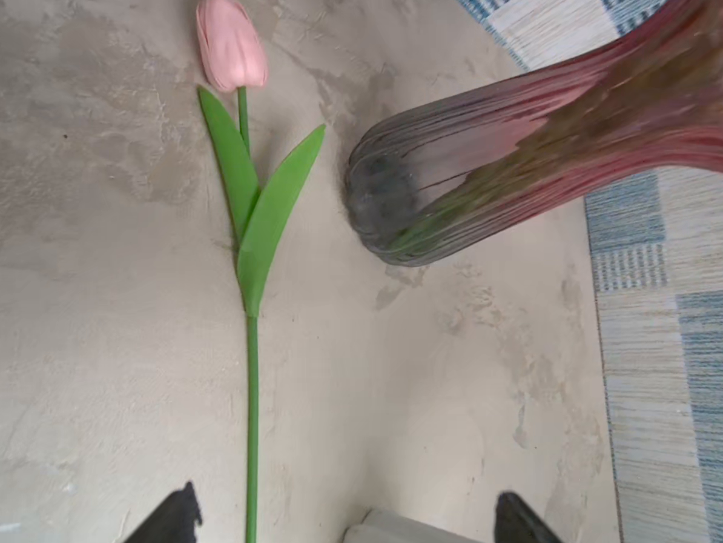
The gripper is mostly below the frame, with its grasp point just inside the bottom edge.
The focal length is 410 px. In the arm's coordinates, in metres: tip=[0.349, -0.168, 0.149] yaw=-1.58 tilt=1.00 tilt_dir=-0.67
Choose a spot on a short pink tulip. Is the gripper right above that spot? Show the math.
Short pink tulip: pixel (251, 310)
Where the gripper would land: (153, 459)
Error right in the image ≈ 0.040 m
Error up in the image ≈ 0.069 m
Image right, in the arm's axes = (cos(yaw), sin(yaw)) = (cos(-1.58), sin(-1.58)) = (-0.009, -1.000)
Image up, in the arm's axes = (-sin(yaw), cos(yaw)) = (1.000, -0.009)
Move = error right × image right + error up × image up = 0.040 × (-0.009, -1.000) + 0.069 × (1.000, -0.009) = (0.069, -0.041) m
New position = tip + move = (0.349, -0.168) + (0.069, -0.041) = (0.418, -0.209) m
Length of the move = √(0.069² + (-0.041)²) = 0.080 m
Lined up (within 0.02 m)? 0.080 ≥ 0.02, so no
